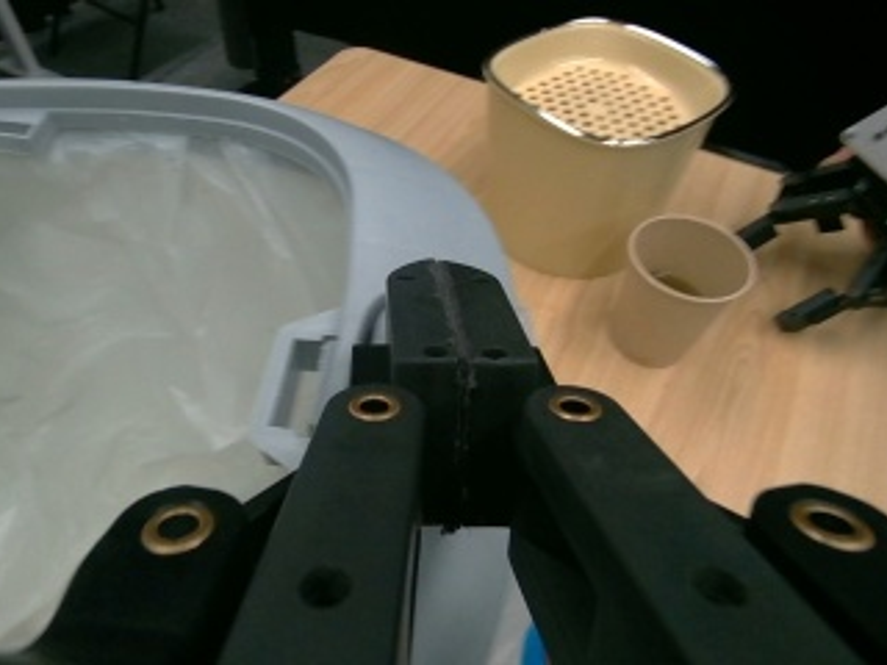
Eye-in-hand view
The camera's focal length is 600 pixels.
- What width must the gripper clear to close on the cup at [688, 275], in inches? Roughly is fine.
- 3 in
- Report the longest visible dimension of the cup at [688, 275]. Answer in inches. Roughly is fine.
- 4 in
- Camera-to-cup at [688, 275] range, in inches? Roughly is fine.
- 16 in
